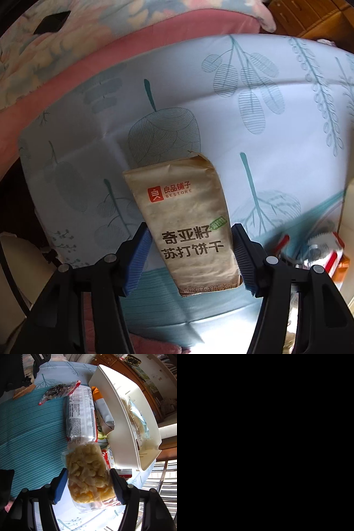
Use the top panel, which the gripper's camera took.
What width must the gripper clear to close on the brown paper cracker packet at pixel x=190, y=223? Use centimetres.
5.0 cm
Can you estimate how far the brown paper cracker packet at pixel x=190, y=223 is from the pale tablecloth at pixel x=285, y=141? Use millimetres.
109 mm
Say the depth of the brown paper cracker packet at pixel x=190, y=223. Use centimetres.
9.8 cm
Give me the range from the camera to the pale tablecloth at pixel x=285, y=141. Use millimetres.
129 mm
